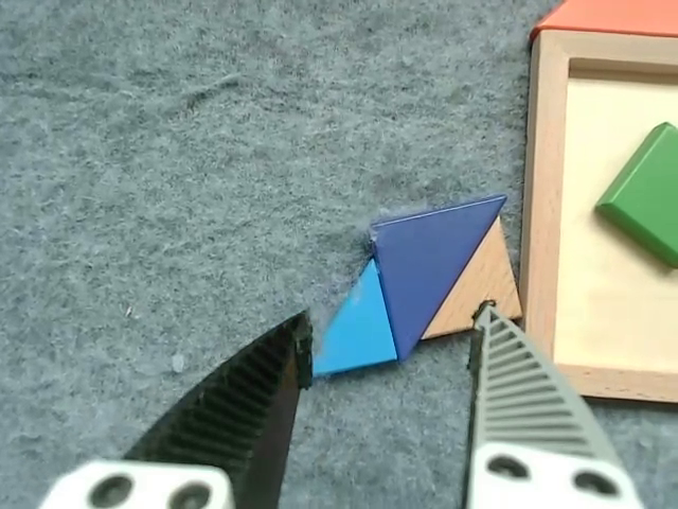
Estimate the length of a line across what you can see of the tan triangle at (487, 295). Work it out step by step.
Physical size ≈ 2.4 cm
Edges: (459, 277), (520, 316)
Apparent size = √((520 − 459)² + (316 − 277)²) = 72 px
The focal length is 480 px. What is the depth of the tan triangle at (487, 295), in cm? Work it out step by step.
Distance from the camera = focal length × physical size ÷ apparent size = 480 × 2.4 ÷ 72 = 16.0 cm
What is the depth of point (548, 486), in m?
0.07
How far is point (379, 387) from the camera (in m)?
0.17
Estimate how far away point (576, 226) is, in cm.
16.5
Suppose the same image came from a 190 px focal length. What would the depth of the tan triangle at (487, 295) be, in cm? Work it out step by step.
Distance from the camera = focal length × physical size ÷ apparent size = 190 × 2.4 ÷ 72 = 6.3 cm
